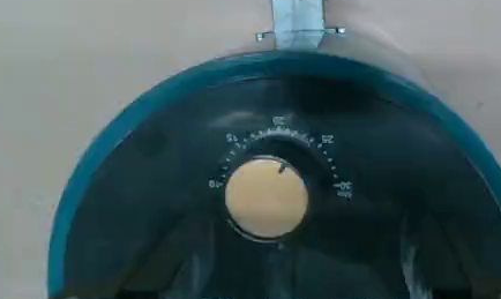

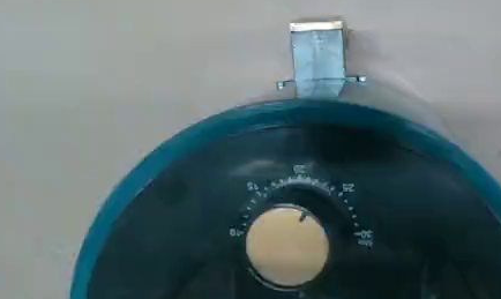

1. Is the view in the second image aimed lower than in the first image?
no
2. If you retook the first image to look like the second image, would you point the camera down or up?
up
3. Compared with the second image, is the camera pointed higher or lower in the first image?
lower
